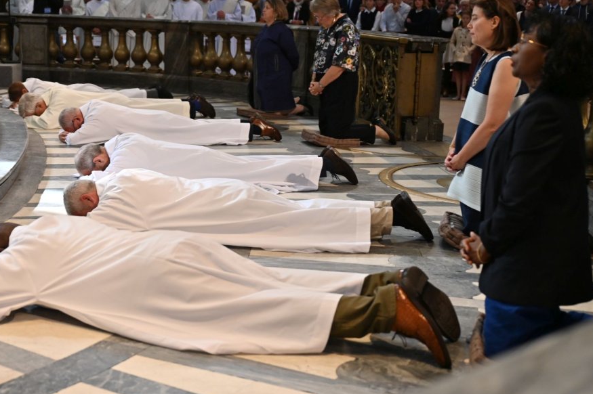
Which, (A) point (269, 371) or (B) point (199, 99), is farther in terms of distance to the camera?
(B) point (199, 99)

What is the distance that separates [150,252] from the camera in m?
4.23

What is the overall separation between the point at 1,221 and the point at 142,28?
913 centimetres

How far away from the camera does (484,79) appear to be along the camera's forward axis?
5.34 m

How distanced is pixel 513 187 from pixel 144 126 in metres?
6.51

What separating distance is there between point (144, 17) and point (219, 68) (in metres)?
1.89

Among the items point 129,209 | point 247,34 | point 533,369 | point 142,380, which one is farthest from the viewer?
point 247,34

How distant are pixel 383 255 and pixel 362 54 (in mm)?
6446

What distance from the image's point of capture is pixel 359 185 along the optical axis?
8.10m

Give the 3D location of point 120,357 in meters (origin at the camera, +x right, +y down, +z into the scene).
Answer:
(-0.78, 0.72, 4.04)

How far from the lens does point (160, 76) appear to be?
49.5 ft

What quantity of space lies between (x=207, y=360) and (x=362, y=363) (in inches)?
27.0

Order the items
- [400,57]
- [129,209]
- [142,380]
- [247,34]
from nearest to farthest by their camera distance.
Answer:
1. [142,380]
2. [129,209]
3. [400,57]
4. [247,34]

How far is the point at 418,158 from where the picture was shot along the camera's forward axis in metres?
9.77

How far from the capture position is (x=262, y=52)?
11.3 meters

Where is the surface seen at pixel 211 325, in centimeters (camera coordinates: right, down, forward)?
(-39, 59, 419)

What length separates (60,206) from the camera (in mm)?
7060

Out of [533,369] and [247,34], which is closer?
[533,369]

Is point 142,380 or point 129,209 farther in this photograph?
point 129,209

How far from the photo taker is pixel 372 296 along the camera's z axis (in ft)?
13.8

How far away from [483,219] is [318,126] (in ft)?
24.4

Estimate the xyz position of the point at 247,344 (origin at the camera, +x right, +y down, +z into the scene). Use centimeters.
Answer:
(-22, 67, 410)

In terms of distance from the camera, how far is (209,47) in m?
14.8
